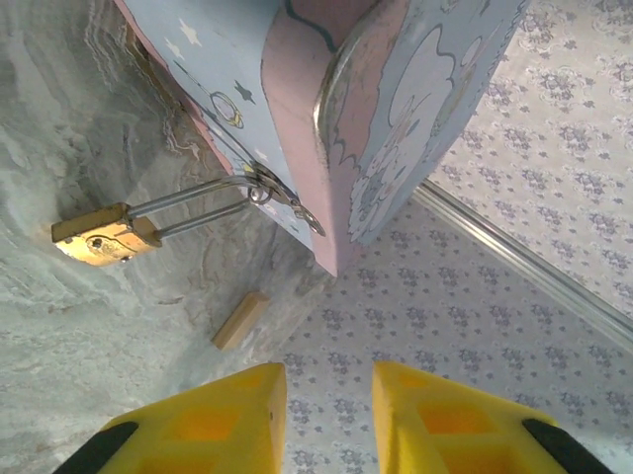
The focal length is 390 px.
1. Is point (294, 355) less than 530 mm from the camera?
no
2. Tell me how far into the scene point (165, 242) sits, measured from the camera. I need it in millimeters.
200 mm from the camera.
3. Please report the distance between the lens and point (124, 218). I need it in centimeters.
Looks like 13.3 cm.
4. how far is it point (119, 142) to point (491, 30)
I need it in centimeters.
Close to 13.6 cm.
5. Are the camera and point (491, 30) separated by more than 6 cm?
yes
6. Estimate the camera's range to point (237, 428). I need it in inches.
It's about 2.4 in away.
